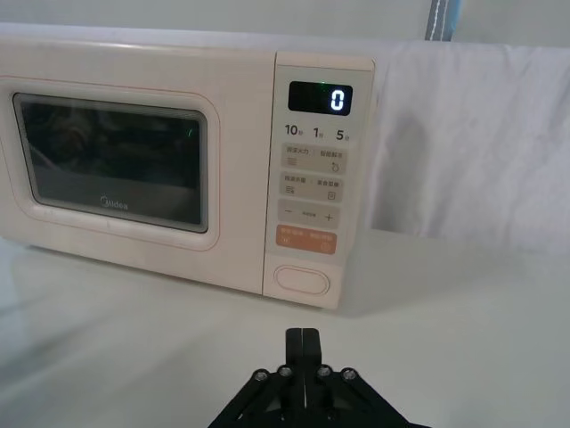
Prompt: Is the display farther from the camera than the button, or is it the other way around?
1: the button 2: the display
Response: 1

